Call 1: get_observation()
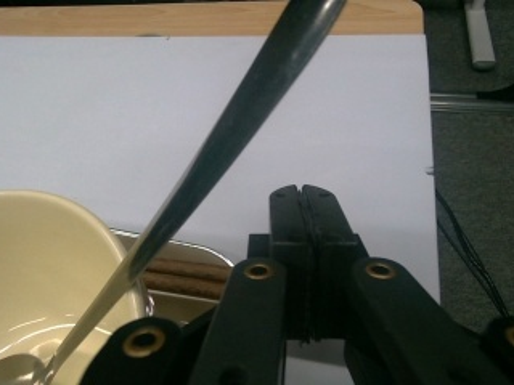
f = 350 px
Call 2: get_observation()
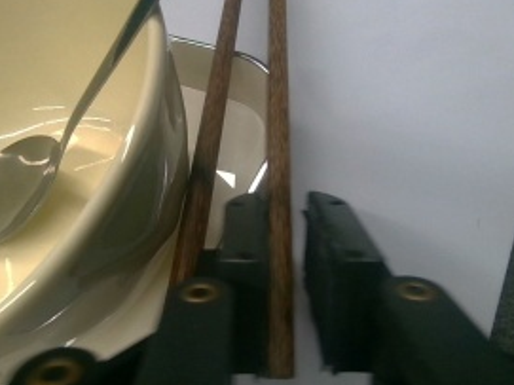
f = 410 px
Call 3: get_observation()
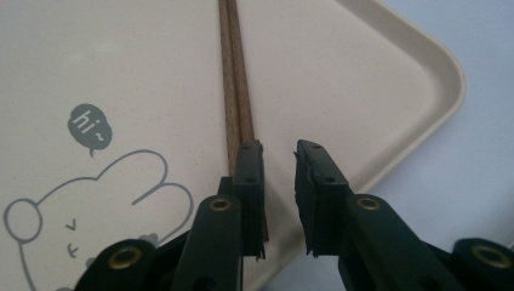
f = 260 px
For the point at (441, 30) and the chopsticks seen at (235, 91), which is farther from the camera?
the point at (441, 30)
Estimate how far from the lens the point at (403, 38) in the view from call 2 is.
0.158 meters
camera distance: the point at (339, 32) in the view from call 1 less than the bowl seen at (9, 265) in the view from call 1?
no
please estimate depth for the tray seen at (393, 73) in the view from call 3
0.155 meters
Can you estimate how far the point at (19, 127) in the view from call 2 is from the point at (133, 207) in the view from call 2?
0.093 meters
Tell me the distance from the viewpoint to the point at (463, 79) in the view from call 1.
1.158 meters
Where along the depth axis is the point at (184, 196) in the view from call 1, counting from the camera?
0.068 meters
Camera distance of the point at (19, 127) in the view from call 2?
0.144 meters
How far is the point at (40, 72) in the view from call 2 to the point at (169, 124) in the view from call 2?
0.077 meters
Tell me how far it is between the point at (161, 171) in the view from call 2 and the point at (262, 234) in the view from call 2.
0.025 meters
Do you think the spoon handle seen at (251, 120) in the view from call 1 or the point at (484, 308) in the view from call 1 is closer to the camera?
the spoon handle seen at (251, 120) in the view from call 1
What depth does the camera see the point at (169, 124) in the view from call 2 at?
0.086 meters
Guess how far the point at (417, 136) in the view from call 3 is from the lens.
0.130 meters
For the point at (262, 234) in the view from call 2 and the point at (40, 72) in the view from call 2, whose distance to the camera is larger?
the point at (40, 72) in the view from call 2
